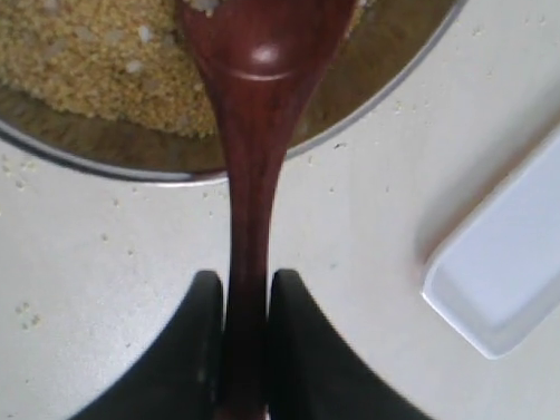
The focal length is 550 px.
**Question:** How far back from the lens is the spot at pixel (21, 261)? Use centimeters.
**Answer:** 19.1

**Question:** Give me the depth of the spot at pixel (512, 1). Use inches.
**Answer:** 9.7

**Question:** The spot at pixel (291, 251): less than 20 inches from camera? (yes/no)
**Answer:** yes

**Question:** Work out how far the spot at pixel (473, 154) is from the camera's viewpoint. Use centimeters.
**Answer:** 29.8

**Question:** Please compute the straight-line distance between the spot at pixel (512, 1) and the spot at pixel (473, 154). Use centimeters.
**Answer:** 8.2

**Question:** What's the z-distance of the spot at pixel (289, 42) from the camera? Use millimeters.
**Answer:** 103

